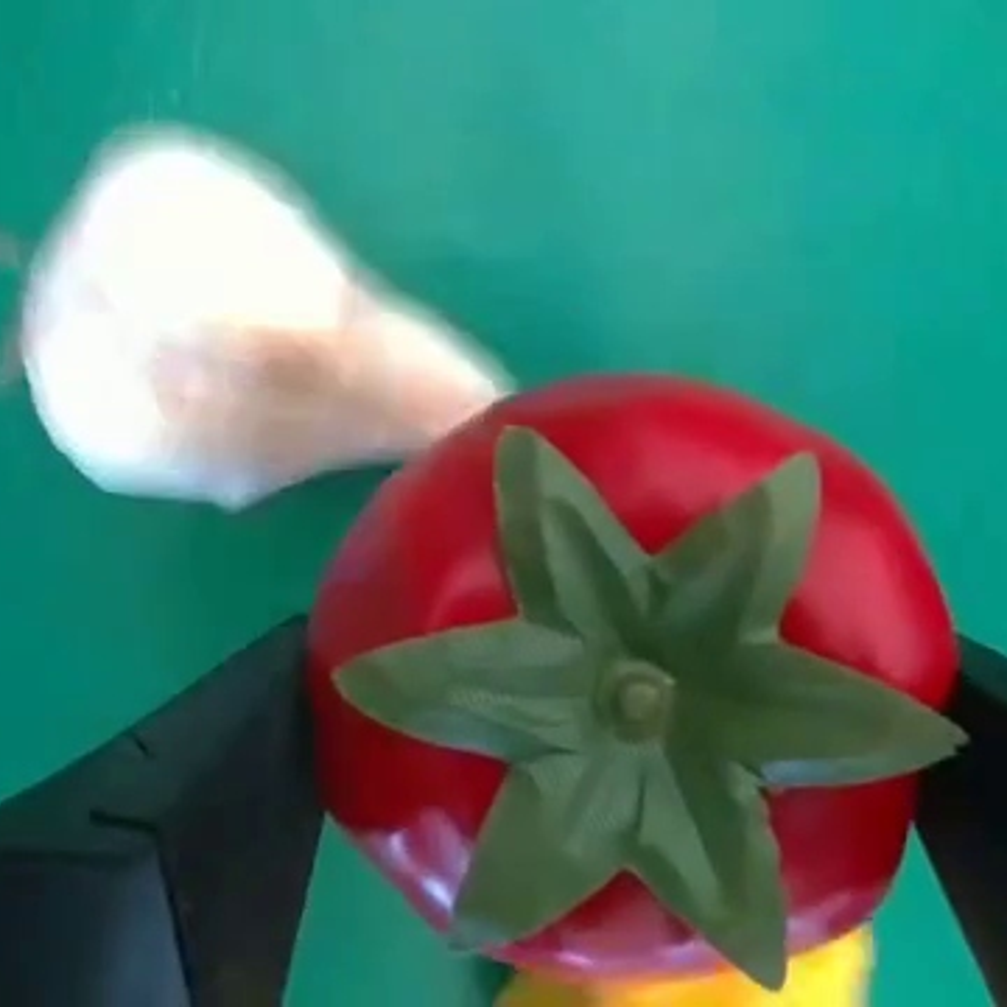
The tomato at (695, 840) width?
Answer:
Around 6.0 cm.
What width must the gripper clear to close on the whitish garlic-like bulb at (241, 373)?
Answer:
Around 4.3 cm.
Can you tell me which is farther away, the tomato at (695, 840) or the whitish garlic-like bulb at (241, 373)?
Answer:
The whitish garlic-like bulb.
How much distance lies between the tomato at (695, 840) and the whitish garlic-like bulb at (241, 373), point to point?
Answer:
Around 7.2 cm.
